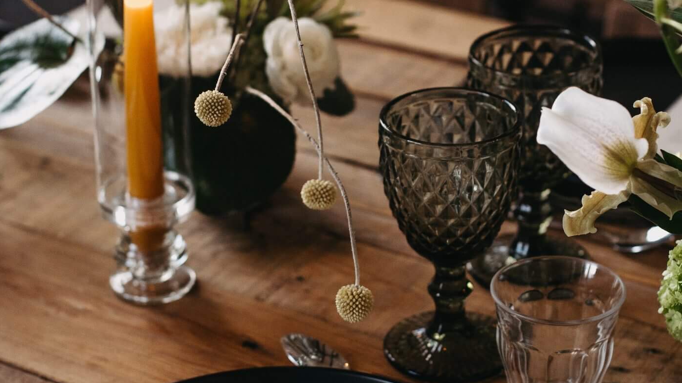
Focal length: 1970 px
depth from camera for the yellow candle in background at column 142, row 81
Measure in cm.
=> 116.4 cm
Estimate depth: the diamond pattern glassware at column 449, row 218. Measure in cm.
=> 109.9 cm
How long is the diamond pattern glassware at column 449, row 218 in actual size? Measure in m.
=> 0.167 m
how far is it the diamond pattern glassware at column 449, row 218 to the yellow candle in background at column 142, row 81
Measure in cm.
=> 20.6 cm
